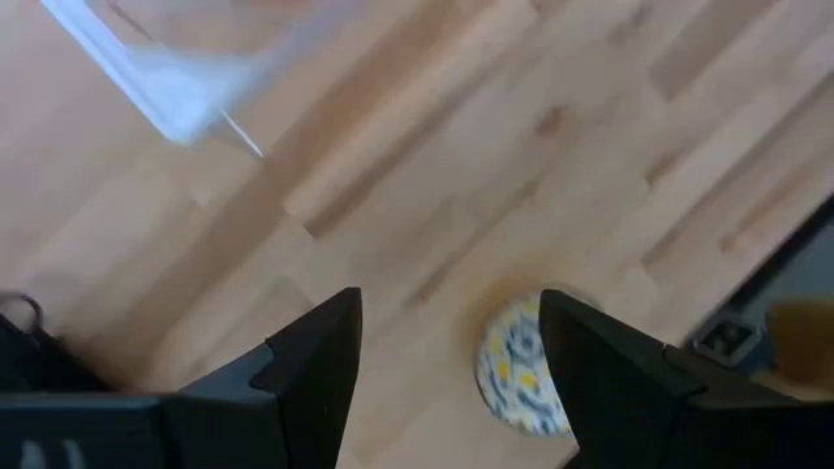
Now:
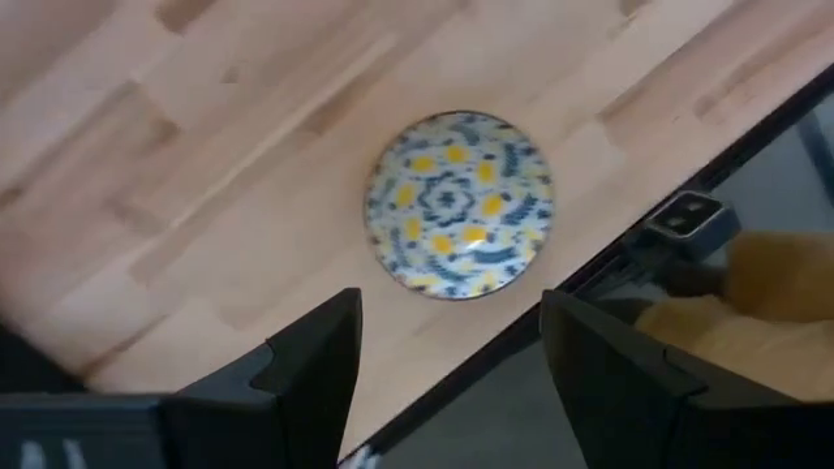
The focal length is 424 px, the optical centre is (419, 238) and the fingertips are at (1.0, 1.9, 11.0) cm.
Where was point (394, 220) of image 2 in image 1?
[490, 365]
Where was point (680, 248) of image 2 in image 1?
[729, 370]
